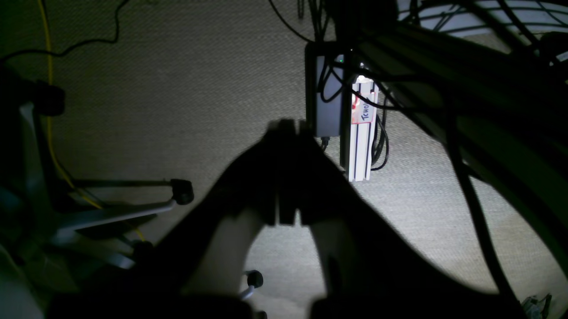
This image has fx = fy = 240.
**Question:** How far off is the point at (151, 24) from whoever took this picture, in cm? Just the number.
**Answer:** 56.3

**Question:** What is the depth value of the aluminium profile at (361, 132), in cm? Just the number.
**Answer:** 62.9

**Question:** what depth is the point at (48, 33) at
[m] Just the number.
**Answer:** 0.576

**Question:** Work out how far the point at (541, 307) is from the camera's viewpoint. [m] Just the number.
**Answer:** 1.183

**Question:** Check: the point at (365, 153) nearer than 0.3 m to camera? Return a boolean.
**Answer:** false

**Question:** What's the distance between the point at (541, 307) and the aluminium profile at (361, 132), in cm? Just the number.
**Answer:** 146.5

